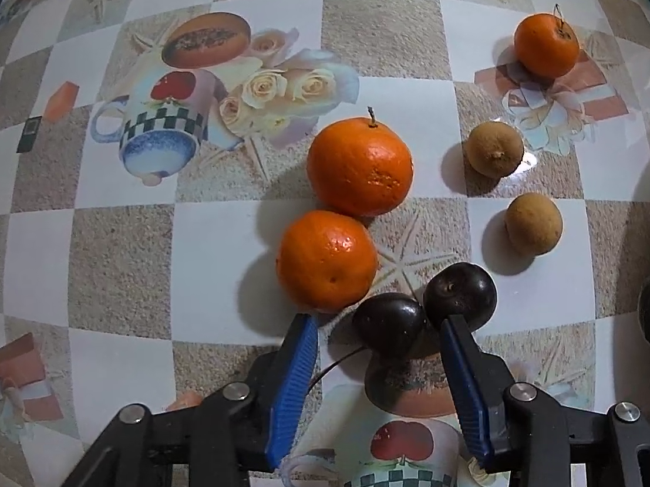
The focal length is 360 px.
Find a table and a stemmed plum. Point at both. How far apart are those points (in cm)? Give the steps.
Table: at (122, 250), depth ≈ 13.7 cm
Stemmed plum: at (390, 323), depth ≈ 12.4 cm
Difference across the image ≈ 12.4 cm
Depth difference = 13.7 - 12.4 = 1.3 cm
Straight-line distance = √(difference across the image² + depth difference²) = √(12.4² + 1.3²) = 12.5 cm
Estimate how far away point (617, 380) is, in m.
0.145
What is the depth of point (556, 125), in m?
0.167
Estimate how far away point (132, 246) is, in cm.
13.8
